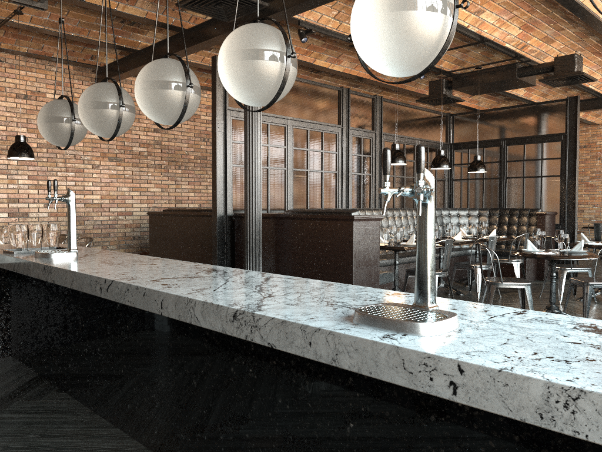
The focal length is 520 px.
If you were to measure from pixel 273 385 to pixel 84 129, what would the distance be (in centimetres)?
265

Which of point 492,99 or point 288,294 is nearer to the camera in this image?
point 288,294

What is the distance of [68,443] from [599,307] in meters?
6.14

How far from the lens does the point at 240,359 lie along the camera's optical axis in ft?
6.92

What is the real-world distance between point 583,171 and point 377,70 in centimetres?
1515

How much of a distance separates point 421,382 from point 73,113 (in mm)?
3229

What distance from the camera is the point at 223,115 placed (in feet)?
21.5

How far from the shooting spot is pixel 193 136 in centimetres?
1011

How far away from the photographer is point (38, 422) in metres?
3.02

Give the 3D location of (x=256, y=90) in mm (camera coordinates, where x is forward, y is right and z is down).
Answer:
(2112, -180, -547)

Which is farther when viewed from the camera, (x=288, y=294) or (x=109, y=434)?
(x=109, y=434)

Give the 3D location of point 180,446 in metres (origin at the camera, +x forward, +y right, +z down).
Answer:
(2.46, -0.57, 1.04)

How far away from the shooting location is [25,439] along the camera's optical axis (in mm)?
2786

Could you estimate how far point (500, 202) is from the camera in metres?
9.70

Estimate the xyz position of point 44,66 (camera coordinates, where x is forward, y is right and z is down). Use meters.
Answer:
(8.18, -4.02, -2.50)

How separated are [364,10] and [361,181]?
6942 mm

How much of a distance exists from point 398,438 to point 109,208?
8287 mm

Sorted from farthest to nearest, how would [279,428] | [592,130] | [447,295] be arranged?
[592,130], [447,295], [279,428]

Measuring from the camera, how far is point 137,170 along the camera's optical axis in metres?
9.31

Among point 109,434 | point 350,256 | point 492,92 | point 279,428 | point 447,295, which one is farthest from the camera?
point 492,92

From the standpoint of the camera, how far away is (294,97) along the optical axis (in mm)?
7409

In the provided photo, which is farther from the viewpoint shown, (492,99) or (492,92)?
(492,99)

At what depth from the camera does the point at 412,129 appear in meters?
9.49
